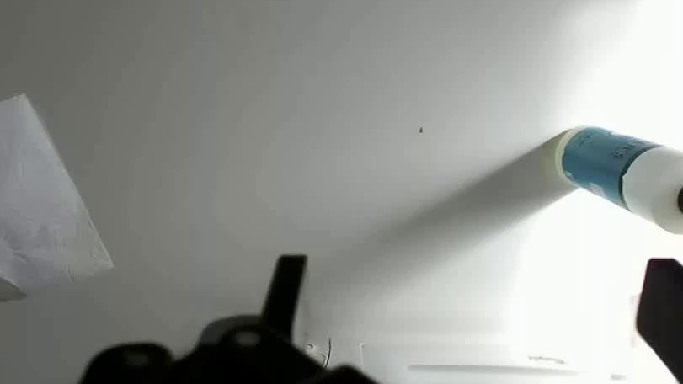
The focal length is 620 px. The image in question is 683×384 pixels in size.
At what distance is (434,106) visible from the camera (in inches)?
23.18

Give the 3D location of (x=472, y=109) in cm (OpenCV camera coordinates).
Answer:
(12.5, -7.9, 59.3)

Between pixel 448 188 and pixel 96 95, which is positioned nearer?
pixel 96 95

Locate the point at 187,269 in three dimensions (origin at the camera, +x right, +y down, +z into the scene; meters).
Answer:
(-0.151, 0.077, 0.608)

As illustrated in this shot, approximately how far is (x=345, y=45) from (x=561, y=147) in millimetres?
231

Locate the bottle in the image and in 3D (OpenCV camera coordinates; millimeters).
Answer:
(632, 173), at (225, -14, 474)

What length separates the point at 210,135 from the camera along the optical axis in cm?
57.7

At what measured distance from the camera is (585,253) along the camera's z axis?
25.34 inches

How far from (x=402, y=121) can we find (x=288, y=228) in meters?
0.152

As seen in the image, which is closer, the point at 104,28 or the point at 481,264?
the point at 104,28

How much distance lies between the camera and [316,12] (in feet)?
1.831

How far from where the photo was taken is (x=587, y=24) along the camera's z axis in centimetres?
58.4

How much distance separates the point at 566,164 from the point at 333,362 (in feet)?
0.958

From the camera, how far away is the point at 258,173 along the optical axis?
0.590m

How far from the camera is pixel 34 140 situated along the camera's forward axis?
563mm

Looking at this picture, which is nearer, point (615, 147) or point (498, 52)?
point (615, 147)

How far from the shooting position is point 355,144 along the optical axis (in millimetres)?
590

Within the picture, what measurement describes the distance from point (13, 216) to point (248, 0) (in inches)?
11.55
